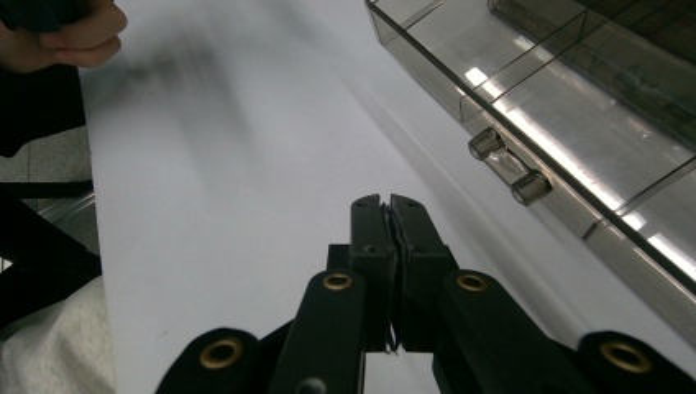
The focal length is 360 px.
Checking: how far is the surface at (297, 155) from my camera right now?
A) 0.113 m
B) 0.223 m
B)
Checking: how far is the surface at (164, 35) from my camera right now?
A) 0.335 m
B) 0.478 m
A)
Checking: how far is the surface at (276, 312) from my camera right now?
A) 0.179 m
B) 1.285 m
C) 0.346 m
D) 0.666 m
A)
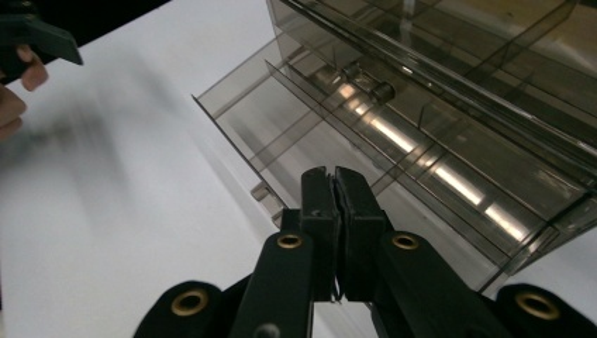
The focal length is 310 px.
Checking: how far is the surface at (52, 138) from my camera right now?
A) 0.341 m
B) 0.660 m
A)
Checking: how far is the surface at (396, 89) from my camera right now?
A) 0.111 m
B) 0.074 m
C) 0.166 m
C)
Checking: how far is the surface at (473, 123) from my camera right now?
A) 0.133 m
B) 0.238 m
A)
